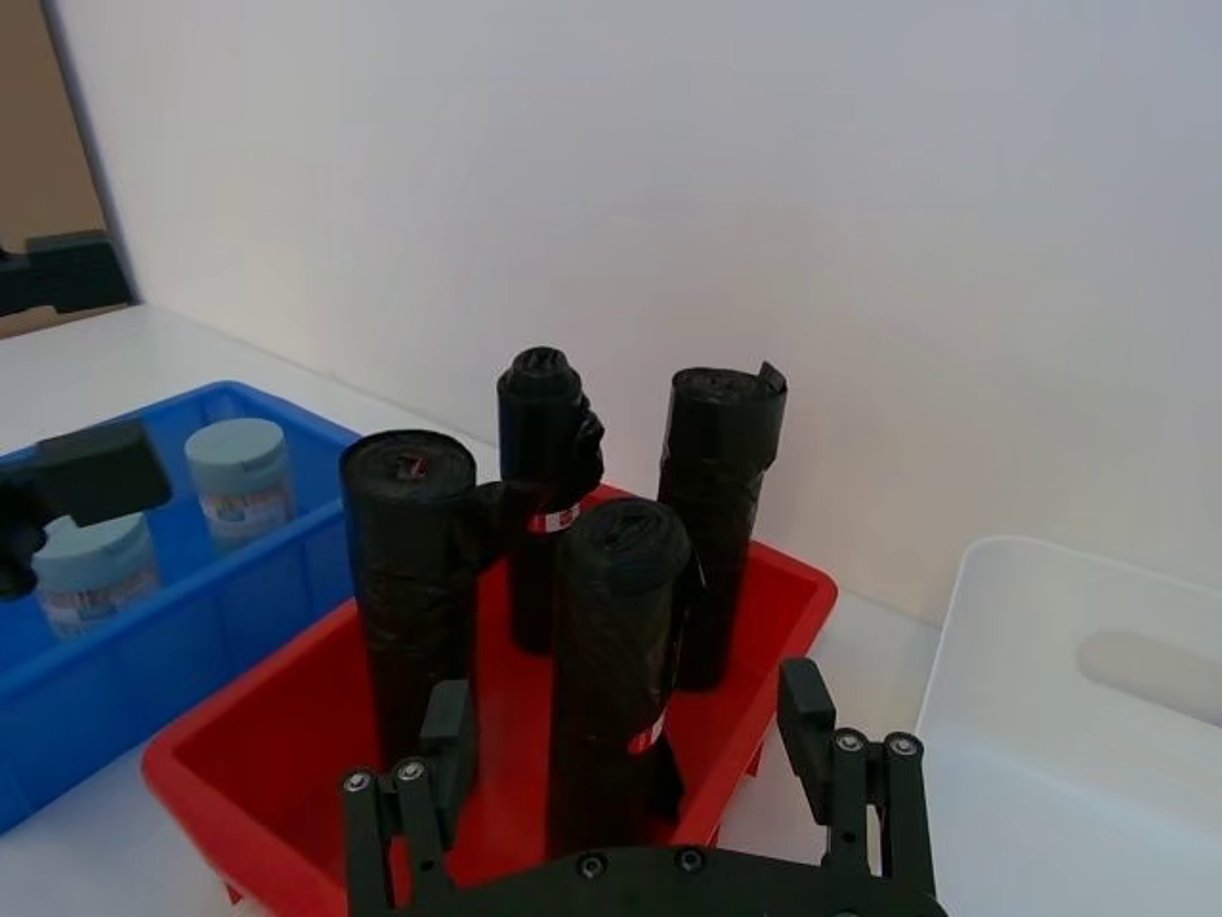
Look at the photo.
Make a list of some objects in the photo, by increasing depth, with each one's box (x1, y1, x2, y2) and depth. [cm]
1. black garbage bag roll: [548, 499, 699, 856], 21.0 cm
2. black garbage bag roll: [340, 430, 504, 768], 23.9 cm
3. red plastic tray: [143, 544, 836, 917], 28.8 cm
4. blue plastic bin: [0, 382, 355, 833], 30.1 cm
5. black garbage bag roll: [659, 363, 787, 690], 30.2 cm
6. black garbage bag roll: [496, 346, 603, 653], 32.4 cm
7. light blue jar: [32, 514, 160, 640], 32.7 cm
8. light blue jar: [185, 418, 294, 552], 38.9 cm

